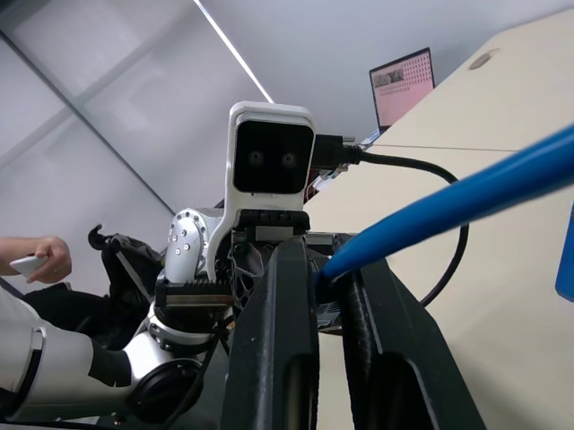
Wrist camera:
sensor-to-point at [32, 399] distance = 9.4 inches
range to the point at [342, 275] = 2.9 inches
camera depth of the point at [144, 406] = 11.4 inches
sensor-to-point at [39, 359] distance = 9.7 inches
